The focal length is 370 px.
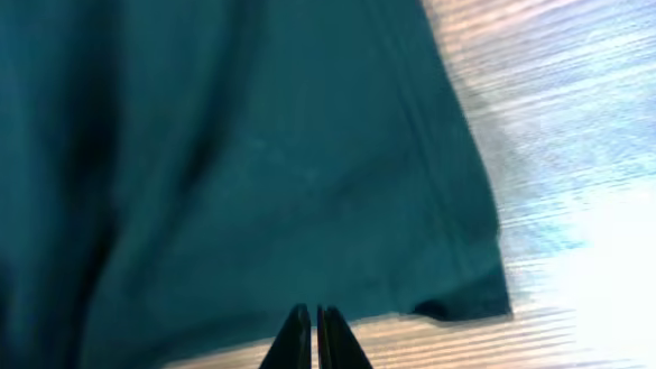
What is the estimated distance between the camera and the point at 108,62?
16.5cm

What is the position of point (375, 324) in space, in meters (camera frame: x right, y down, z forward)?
(0.023, 0.070, 0.181)

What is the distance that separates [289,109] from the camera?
6.23 inches

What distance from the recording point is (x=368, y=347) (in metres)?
0.19

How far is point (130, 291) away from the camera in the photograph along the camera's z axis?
0.647 feet

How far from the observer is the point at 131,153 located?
6.93 inches

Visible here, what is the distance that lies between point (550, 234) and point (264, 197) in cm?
12.7

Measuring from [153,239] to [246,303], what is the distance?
0.06 m

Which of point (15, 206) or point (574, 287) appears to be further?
point (15, 206)

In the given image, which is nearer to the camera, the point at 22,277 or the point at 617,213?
the point at 617,213

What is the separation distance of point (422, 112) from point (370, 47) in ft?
0.11

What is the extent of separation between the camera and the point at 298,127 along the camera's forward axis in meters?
0.16

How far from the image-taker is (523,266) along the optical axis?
0.531 ft

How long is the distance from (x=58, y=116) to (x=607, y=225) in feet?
0.84

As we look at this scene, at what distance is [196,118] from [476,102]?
12.0 centimetres

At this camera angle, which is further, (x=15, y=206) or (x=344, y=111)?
(x=15, y=206)

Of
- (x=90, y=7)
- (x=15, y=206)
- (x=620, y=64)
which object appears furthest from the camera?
(x=15, y=206)

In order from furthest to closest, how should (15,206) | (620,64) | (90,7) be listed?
(15,206) → (90,7) → (620,64)

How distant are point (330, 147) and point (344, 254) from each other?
52 millimetres

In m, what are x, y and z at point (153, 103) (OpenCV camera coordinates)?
(-0.082, -0.038, 0.168)

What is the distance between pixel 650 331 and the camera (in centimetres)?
16.2

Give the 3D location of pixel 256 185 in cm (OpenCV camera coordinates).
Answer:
(-3.4, 0.1, 17.0)

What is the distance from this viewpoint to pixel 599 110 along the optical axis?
14.0 cm
